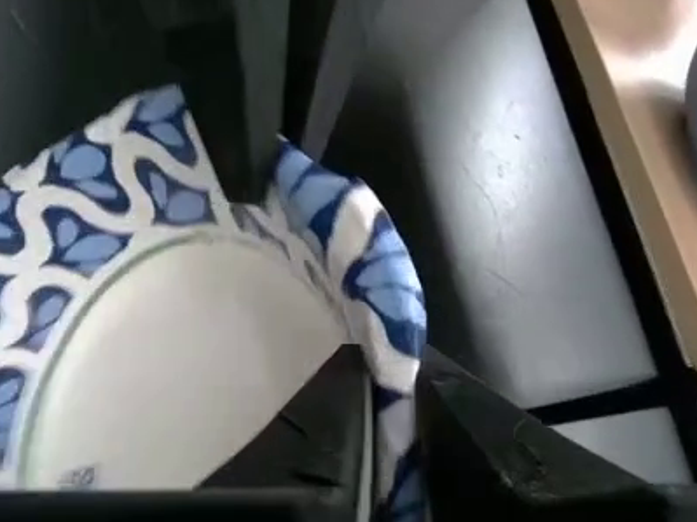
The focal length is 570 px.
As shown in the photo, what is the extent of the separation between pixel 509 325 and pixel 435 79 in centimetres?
19.5

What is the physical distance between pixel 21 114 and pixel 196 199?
18.1cm

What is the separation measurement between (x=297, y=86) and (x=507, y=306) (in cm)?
30.6

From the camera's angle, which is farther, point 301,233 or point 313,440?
point 301,233

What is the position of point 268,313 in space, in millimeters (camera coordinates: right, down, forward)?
(-18, 12, 125)

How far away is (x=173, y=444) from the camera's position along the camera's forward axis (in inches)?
4.94

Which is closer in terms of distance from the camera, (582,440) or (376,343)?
(376,343)

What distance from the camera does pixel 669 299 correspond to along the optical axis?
231 millimetres

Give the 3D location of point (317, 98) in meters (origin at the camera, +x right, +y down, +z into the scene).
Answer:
(-0.006, -0.029, 0.104)

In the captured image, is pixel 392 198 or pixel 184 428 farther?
pixel 392 198

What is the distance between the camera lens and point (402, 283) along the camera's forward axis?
3.49 inches

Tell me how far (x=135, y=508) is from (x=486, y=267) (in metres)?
0.37

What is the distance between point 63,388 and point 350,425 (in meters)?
0.09

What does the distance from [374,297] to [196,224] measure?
0.06 metres

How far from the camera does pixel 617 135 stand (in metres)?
0.25

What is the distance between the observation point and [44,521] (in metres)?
0.03

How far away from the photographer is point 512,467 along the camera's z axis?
0.203 feet

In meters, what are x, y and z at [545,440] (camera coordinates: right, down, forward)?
(0.024, 0.022, 0.068)

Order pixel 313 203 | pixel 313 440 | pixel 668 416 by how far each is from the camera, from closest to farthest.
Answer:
pixel 313 440
pixel 313 203
pixel 668 416

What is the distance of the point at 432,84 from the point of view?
0.43 meters

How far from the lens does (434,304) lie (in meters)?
0.35

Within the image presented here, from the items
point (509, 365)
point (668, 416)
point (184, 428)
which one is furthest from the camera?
point (668, 416)

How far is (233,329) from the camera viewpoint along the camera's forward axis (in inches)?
5.04
